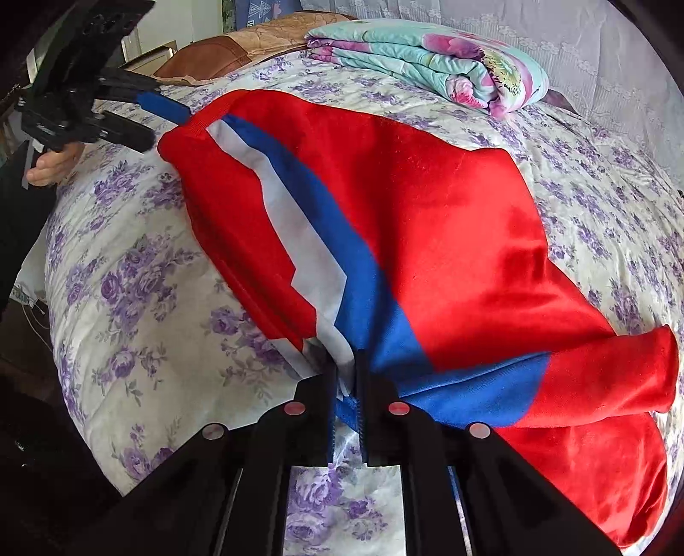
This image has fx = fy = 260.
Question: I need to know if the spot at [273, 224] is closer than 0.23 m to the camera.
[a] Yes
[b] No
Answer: a

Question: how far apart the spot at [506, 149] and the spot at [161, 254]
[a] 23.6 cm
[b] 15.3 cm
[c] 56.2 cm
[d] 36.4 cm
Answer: d

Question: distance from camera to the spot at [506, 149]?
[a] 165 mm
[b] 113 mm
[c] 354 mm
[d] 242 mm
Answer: d

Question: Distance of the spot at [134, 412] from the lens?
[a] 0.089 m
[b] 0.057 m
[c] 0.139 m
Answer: a

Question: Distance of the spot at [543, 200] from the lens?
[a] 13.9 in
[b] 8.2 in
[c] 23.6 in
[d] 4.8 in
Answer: b

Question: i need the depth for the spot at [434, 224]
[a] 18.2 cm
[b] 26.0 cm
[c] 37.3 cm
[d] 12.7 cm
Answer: d

